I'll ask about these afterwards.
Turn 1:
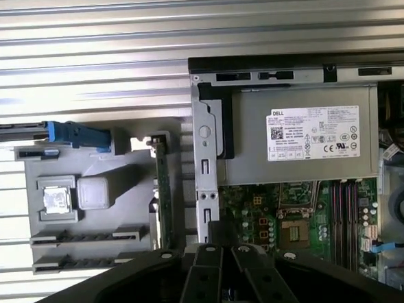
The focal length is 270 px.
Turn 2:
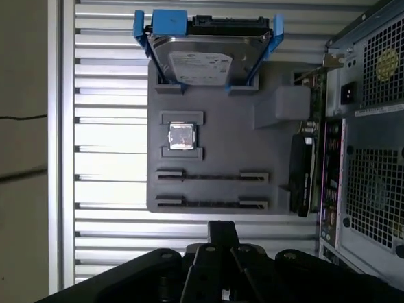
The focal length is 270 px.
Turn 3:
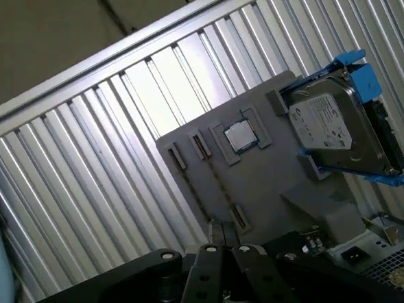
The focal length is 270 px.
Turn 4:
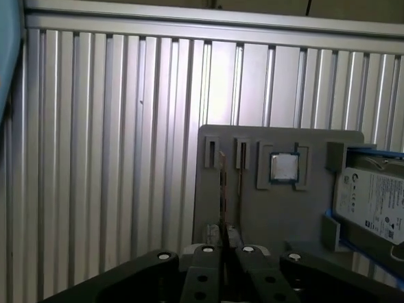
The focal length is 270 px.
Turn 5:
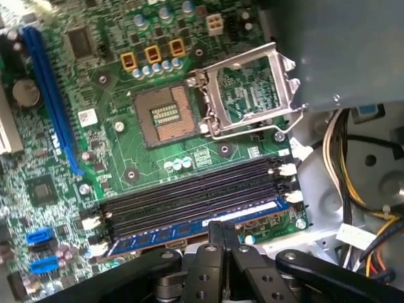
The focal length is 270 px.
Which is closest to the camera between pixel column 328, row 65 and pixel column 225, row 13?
pixel column 328, row 65

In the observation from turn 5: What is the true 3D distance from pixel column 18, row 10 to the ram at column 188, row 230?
20.3 centimeters

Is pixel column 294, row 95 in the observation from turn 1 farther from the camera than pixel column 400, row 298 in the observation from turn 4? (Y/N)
Y

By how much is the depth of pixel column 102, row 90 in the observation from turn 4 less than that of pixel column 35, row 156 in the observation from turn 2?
81.8 centimeters

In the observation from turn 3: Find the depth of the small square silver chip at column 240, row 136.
34.7 centimeters

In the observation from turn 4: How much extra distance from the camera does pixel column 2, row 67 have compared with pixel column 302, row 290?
20.0 centimeters

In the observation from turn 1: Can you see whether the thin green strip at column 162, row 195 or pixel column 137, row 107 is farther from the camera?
pixel column 137, row 107

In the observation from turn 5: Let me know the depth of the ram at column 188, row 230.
19.4 centimeters

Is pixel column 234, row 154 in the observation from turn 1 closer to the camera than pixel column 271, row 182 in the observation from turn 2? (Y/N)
Y

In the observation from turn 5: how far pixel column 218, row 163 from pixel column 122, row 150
7.5 centimeters

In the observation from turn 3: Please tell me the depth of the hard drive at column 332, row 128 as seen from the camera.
26.4 centimeters

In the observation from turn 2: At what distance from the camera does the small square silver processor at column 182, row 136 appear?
34.8 centimeters

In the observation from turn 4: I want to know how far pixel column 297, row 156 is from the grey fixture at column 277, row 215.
7.8 centimeters

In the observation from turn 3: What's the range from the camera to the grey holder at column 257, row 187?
36.3 centimeters

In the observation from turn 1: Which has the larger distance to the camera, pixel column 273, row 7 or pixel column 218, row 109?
pixel column 273, row 7

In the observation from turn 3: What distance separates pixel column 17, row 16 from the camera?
102.6 centimeters

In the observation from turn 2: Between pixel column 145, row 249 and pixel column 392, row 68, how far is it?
35.8 centimeters

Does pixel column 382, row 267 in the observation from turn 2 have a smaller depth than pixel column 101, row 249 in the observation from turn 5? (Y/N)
N

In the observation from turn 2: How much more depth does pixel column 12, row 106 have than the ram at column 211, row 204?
79.0 centimeters

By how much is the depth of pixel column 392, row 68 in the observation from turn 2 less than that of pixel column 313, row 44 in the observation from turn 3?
10.7 centimeters

